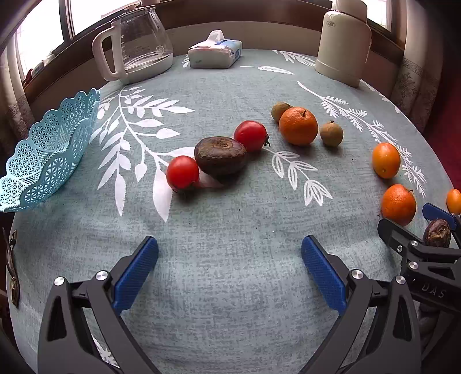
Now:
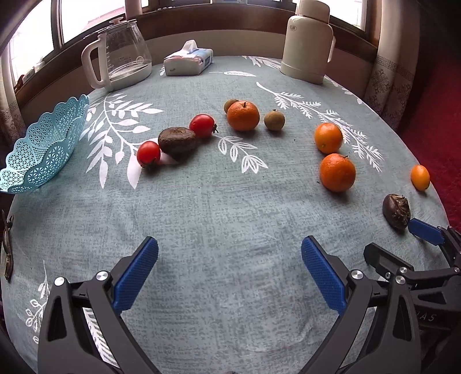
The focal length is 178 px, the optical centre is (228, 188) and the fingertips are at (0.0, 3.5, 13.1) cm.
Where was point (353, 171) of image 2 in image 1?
[415, 207]
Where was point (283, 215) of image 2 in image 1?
[351, 261]
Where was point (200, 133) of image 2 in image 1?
[250, 146]
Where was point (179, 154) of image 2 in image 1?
[226, 175]
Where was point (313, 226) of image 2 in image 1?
[378, 270]
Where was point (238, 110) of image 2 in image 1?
[297, 119]
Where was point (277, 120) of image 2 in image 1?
[335, 134]
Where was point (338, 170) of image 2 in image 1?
[404, 208]
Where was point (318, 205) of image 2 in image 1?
[379, 244]
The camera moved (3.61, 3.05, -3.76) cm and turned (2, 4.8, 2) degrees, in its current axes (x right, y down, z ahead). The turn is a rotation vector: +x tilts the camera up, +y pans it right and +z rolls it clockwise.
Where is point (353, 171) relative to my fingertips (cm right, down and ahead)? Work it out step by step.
Match in image 1: (415, 207)
Lens distortion: too large to triangulate
Depth ≈ 13.8 cm
Right of the camera ≈ 11.8 cm
Down from the camera ≈ -1.6 cm
From the fingertips = (right, down, depth) - fingertips = (11.8, -1.6, 13.8) - (0.0, 3.5, 13.1) = (11.8, -5.1, 0.7) cm
Is that point where the fingertips would close? no
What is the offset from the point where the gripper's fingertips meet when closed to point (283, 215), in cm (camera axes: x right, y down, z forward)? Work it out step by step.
Match in image 1: (351, 261)
Lens distortion: too large to triangulate
Depth ≈ 13.9 cm
Right of the camera = (x - centre x) × depth / focal length = (283 - 228) × 13.9 / 178 = 4.3 cm
Down from the camera = (y - centre y) × depth / focal length = (215 - 188) × 13.9 / 178 = 2.1 cm
From the fingertips = (right, down, depth) - fingertips = (4.3, 2.1, 13.9) - (0.0, 3.5, 13.1) = (4.3, -1.4, 0.8) cm
Is that point where the fingertips would close? maybe
